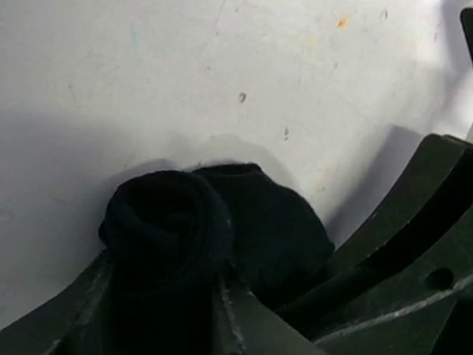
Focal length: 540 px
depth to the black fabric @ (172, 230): 13.9 cm
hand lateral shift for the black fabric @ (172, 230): Right: 0.2 cm
